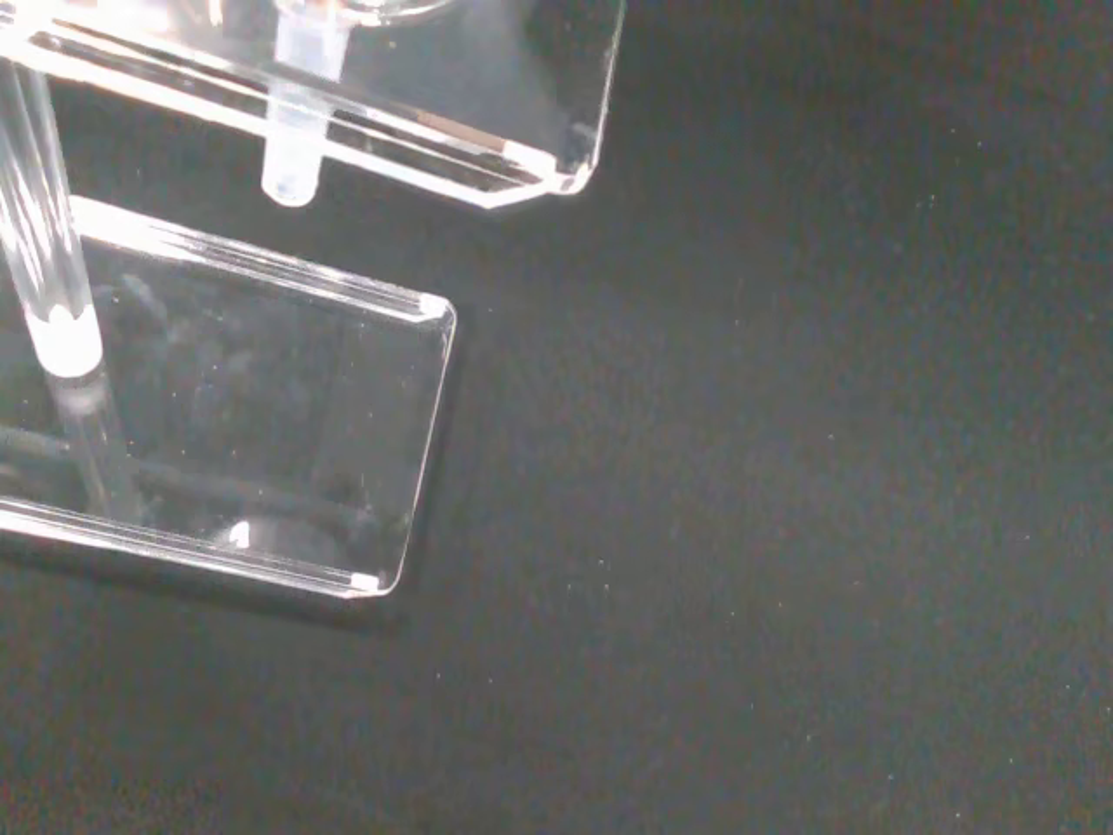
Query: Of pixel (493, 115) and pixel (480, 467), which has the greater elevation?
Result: pixel (493, 115)
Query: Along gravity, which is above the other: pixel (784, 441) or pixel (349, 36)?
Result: pixel (349, 36)
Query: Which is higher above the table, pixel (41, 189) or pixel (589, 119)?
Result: pixel (589, 119)
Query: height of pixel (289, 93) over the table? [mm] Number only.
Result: 176
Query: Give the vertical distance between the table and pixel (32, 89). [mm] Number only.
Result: 114
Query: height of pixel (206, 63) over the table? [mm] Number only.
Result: 176
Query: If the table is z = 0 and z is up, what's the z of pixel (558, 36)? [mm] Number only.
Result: 178
